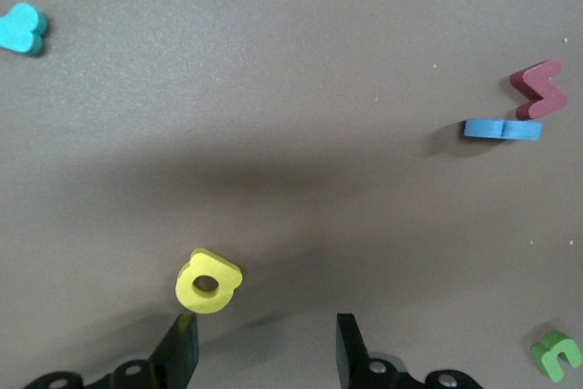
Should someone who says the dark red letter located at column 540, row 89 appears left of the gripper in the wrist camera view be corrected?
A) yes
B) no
A
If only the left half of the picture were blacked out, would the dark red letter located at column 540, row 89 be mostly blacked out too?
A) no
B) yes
A
